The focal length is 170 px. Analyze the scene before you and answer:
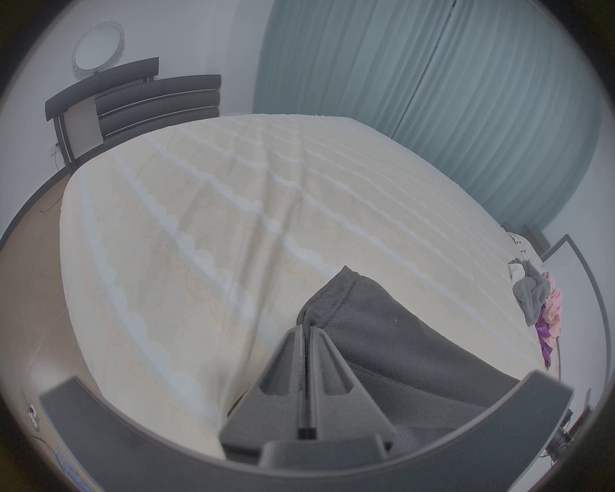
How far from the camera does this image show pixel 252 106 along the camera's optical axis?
161.7cm

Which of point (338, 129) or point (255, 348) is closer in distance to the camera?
point (255, 348)

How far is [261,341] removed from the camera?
0.349ft

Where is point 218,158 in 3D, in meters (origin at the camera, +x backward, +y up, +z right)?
(-0.232, 0.143, -0.144)

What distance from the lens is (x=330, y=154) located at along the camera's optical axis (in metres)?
0.35

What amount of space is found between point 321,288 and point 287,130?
44.0 centimetres

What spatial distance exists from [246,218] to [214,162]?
5.50 inches

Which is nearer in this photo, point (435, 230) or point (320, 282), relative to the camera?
point (320, 282)

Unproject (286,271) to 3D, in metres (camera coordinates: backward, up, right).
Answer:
(-0.147, -0.023, -0.019)

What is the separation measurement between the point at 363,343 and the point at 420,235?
22.4 cm

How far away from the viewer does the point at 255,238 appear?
15.5cm

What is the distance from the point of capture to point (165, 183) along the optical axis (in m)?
0.17

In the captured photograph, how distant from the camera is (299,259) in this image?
15.9cm

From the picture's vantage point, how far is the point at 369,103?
3.567 feet

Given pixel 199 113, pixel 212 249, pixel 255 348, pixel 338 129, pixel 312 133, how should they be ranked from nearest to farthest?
pixel 255 348 < pixel 212 249 < pixel 312 133 < pixel 338 129 < pixel 199 113

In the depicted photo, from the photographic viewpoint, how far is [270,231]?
0.541ft

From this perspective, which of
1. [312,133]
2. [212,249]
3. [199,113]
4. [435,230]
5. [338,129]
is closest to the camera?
[212,249]

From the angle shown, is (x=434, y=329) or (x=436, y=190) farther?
(x=436, y=190)

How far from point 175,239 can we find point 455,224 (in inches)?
22.00

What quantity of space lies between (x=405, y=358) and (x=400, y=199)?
0.30 meters

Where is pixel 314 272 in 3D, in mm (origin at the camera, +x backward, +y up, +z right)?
(-155, -25, 7)

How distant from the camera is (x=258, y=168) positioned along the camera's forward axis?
233 mm

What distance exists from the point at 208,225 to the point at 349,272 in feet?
0.49
